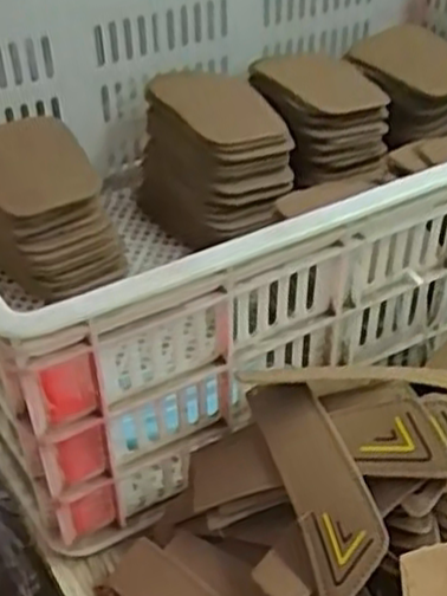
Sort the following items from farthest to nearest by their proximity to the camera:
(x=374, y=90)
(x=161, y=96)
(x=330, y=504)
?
(x=374, y=90), (x=161, y=96), (x=330, y=504)

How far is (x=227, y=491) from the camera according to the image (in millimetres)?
482

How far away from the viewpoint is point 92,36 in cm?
87.6

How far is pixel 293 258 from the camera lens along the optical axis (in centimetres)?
49.4

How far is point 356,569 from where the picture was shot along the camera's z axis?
0.413 meters

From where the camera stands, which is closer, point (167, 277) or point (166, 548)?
point (167, 277)

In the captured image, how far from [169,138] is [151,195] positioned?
62mm

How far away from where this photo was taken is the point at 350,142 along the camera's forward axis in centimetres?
84.7

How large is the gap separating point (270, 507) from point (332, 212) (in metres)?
0.167

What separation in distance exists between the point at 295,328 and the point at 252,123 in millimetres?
372

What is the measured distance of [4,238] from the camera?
0.722m

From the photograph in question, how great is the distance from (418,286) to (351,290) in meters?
0.063

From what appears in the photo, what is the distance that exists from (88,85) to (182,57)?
107mm

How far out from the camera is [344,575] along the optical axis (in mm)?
415

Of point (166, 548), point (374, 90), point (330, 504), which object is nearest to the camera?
point (330, 504)

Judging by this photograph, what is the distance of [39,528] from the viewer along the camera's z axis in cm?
54.5

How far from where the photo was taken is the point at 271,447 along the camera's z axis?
0.476 meters

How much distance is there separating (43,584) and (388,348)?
49.6 cm

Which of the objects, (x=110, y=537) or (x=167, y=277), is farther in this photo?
(x=110, y=537)

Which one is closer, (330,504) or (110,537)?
(330,504)

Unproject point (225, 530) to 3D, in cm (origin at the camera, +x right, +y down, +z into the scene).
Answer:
(0.1, 13.2, 47.8)

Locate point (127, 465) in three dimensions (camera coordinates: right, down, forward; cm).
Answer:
(-5.8, 10.1, 51.1)

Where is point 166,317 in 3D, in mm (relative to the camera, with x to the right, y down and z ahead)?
(-30, 12, 461)
